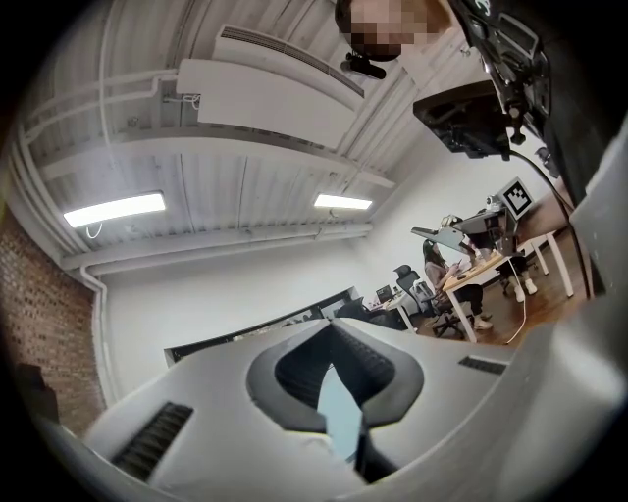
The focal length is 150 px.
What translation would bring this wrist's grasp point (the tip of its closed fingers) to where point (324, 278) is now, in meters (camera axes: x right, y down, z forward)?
(0.086, 0.594, 2.824)

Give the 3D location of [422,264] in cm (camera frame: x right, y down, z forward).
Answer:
(203.2, 34.5, 258.0)

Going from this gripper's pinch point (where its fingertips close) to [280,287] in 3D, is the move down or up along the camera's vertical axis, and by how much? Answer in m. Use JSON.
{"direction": "down", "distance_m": 0.648}

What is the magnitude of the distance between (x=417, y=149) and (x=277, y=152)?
9.147 ft

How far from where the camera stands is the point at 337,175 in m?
2.283

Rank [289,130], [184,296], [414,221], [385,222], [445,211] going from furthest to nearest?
1. [385,222]
2. [414,221]
3. [445,211]
4. [184,296]
5. [289,130]

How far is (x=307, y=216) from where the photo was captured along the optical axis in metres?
2.884

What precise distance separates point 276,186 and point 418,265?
2.951 m

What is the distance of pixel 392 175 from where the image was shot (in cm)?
280.6

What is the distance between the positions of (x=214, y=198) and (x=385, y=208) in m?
3.237

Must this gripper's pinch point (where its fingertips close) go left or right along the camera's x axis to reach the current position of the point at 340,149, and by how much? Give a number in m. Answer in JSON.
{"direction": "right", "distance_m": 0.276}

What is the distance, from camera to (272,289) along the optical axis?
2.355 meters

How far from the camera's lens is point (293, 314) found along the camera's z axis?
238.5cm

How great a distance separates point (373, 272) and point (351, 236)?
101.6 centimetres

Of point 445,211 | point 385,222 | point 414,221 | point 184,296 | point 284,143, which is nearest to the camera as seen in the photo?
point 284,143

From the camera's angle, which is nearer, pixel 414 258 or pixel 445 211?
pixel 445 211

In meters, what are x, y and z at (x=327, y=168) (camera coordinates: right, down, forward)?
(0.094, -0.988, 1.721)

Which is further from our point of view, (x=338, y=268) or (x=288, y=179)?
(x=338, y=268)

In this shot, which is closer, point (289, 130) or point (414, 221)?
point (289, 130)

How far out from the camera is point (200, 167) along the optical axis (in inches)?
48.57

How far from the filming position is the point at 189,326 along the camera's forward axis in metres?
1.463

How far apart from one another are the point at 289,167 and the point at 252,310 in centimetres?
213.4

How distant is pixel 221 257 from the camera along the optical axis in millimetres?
2189

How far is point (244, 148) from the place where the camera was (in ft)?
3.612

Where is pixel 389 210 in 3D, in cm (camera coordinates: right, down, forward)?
(154.1, -81.6, 306.7)

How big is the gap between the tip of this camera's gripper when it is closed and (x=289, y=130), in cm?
154.7

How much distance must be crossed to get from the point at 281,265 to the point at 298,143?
6.497ft
